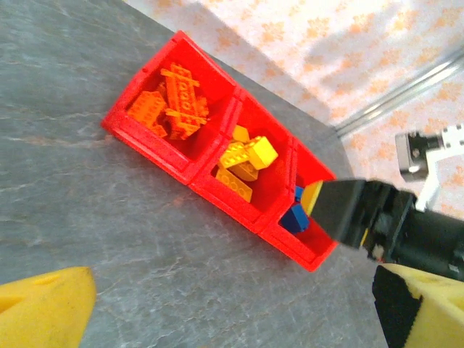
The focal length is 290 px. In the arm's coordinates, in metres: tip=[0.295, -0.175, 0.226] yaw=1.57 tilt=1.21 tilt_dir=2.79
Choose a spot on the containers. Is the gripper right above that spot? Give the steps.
Containers: at (181, 168)
Going straight down, the gripper lands at: (54, 337)
Offset right in the picture ≈ 0.072 m
Offset up in the picture ≈ 0.179 m
Picture right, in the arm's axes = (cos(yaw), sin(yaw)) = (cos(1.57), sin(1.57)) = (0.001, 1.000)
Picture up, in the arm's axes = (-sin(yaw), cos(yaw)) = (-1.000, 0.001)
Move = offset right × picture right + offset up × picture up = 0.072 × (0.001, 1.000) + 0.179 × (-1.000, 0.001) = (-0.179, 0.072) m
Goal = tip + move = (0.295, -0.175) + (-0.179, 0.072) = (0.116, -0.103) m
Length of the move = √((-0.179)² + 0.072²) = 0.193 m
Lined up (within 0.02 m)? 0.193 ≥ 0.02, so no
